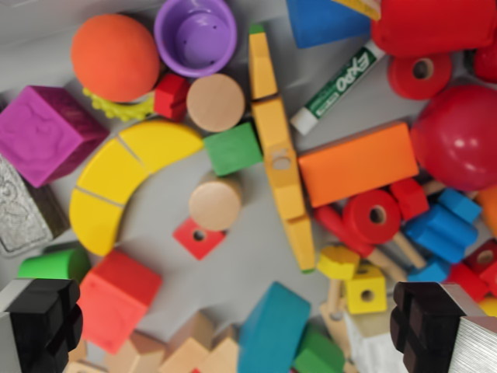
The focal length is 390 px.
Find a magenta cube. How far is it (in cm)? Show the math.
Location: (49, 134)
Edges: (14, 165), (76, 101)
Apparent size = sqrt((76 - 14)**2 + (165 - 101)**2) = 89 px
Actual size ~ 7.0 cm
Distance from the camera = focal length * actual size / apparent size = 390 * 7.0 / 89 = 30.7 cm
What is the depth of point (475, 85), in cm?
28.8
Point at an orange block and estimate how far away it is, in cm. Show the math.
Location: (366, 161)
Edges: (305, 182), (411, 146)
Apparent size = sqrt((411 - 305)**2 + (182 - 146)**2) = 112 px
Actual size ~ 9.0 cm
Distance from the camera = focal length * actual size / apparent size = 390 * 9.0 / 112 = 31.3 cm
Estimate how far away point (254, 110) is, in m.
0.298
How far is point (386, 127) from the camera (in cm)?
32.1
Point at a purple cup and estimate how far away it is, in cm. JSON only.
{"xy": [194, 30], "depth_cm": 31.0}
